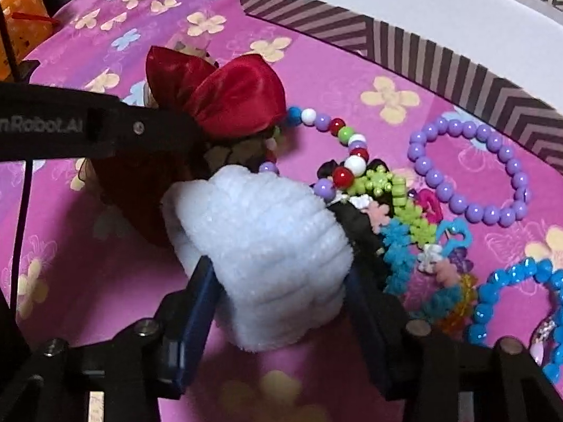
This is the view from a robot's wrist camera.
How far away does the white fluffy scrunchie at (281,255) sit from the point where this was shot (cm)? 10.5cm
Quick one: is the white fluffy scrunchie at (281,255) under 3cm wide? no
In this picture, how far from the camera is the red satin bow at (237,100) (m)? 0.144m
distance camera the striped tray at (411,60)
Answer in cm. 18.0cm
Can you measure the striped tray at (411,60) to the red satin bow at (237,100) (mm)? 115mm
